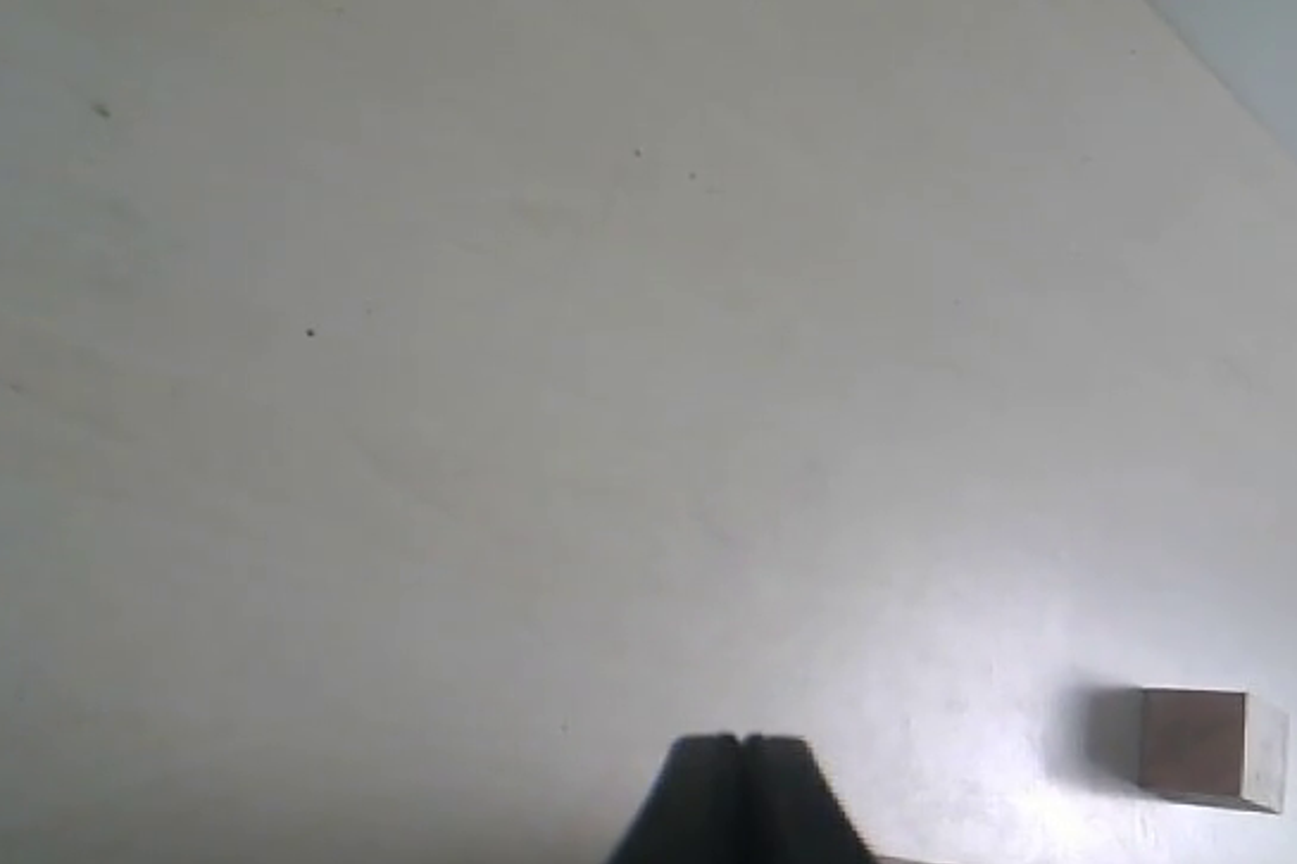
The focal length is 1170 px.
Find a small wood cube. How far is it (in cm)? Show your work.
Pixel: (1214, 743)
Endpoints: (1143, 744), (1285, 754)
Span in pixels = √((1285 − 1143)² + (754 − 744)²) = 142 px
Real span ≈ 5.5 cm
Depth = focal length × real span ÷ span in pixels = 1170 × 5.5 ÷ 142 = 45.3 cm
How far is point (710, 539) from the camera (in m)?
0.295
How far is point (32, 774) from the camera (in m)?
0.183
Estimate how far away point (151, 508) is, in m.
0.199
